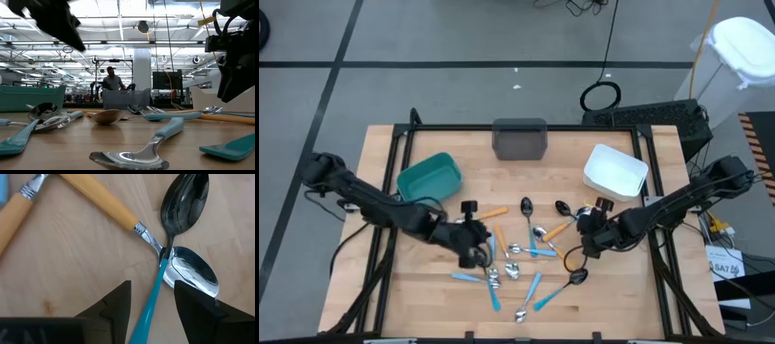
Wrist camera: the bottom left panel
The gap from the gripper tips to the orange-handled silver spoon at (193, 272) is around 5.4 centimetres.
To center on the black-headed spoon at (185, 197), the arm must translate right.
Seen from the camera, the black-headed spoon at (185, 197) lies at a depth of 13.8 centimetres.
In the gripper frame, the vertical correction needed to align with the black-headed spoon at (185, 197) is 6.0 centimetres up.
